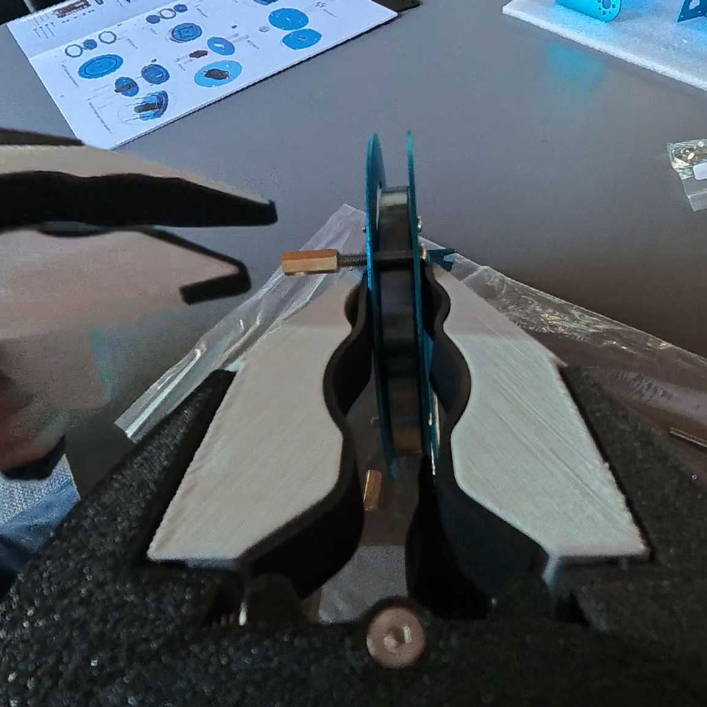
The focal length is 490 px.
Has the grey table located at 514,128 got more than 7 inches of space between it and the camera? Return a boolean.
Answer:
True
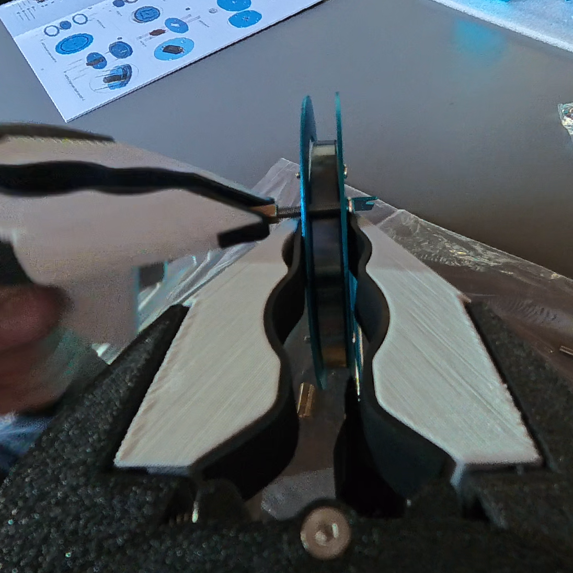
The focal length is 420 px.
Has the open instruction booklet located at 155,23 got more than 25 inches of space between it and the camera? Return a boolean.
Answer:
False
